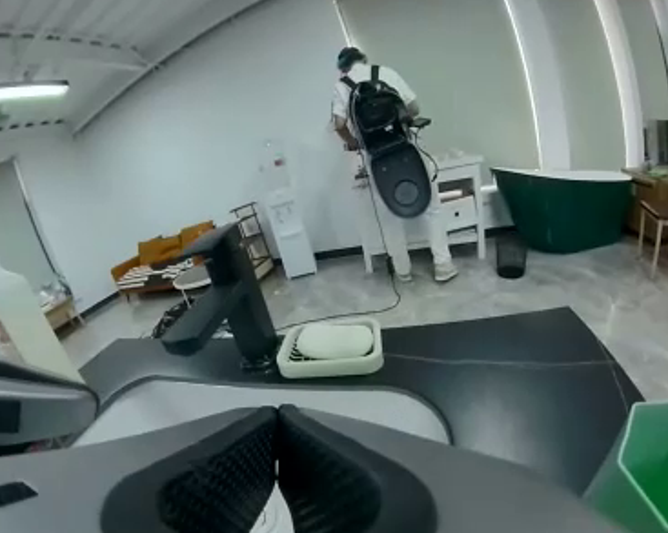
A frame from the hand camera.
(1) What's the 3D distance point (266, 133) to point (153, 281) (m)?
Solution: The real-world distance between point (266, 133) and point (153, 281) is approximately 2.27 metres.
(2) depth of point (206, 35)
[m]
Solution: Relative to the camera, point (206, 35) sits at a depth of 2.42 metres.
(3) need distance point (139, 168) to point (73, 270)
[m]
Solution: Measured in 3D, the distance from point (139, 168) to point (73, 270) is 1.91 metres.
